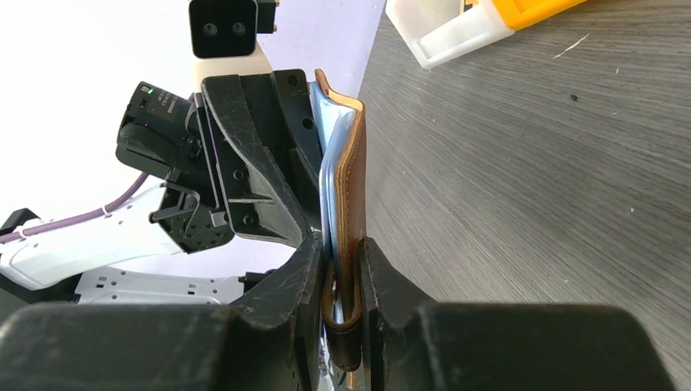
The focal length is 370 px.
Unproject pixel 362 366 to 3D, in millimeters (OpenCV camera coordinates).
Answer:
(5, 53, 113)

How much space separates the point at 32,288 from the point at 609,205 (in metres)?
0.511

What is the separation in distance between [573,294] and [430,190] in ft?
0.591

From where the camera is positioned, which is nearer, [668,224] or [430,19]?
[668,224]

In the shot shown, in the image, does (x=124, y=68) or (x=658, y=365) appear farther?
(x=124, y=68)

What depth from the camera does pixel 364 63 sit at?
639 millimetres

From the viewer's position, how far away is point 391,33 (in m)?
0.539

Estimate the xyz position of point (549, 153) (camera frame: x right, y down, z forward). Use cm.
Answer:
(13.2, -2.7, 23.4)

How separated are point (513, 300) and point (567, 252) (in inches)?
2.04

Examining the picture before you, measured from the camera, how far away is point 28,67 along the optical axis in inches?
22.96

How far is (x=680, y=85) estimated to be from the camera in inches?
6.63

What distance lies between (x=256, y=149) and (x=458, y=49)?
0.636 ft

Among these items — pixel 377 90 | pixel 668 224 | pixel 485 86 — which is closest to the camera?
pixel 668 224

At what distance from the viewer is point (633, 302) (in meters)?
0.172

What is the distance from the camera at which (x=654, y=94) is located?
0.586ft

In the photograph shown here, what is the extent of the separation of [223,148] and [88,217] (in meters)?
0.237

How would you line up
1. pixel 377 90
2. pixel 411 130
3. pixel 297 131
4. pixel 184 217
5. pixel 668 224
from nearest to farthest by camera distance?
pixel 668 224, pixel 297 131, pixel 184 217, pixel 411 130, pixel 377 90

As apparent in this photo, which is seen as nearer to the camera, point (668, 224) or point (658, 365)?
point (658, 365)

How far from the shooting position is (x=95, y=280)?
1.428 ft

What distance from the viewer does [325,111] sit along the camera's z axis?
0.212m

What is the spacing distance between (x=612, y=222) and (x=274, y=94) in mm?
205

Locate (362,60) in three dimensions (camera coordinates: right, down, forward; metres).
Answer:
(0.030, -0.242, 0.656)

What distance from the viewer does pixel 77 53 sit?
58.9 centimetres
